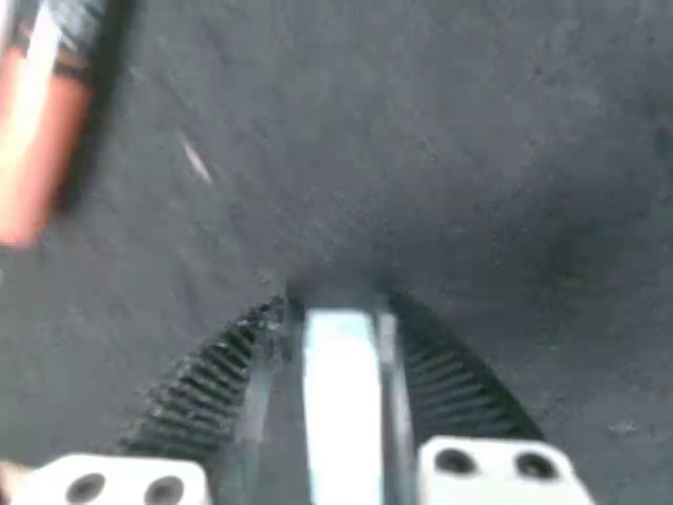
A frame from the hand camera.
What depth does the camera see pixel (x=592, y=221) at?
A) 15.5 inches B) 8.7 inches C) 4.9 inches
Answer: C) 4.9 inches
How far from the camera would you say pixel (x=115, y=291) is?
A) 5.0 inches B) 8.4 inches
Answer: A) 5.0 inches
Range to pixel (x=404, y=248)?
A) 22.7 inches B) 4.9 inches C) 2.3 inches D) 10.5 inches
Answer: B) 4.9 inches
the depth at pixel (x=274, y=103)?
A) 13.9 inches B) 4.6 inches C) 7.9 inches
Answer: B) 4.6 inches
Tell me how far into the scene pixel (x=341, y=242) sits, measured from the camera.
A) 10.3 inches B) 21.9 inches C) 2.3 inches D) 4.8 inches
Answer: D) 4.8 inches
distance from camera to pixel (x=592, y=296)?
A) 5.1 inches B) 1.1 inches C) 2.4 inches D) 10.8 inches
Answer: A) 5.1 inches
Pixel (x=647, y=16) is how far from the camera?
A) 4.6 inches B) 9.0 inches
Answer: A) 4.6 inches
